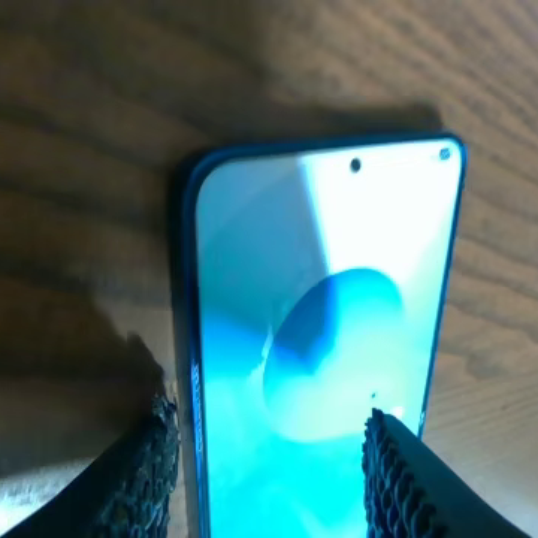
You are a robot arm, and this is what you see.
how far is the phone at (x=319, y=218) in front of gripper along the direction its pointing Roughly 2.2cm
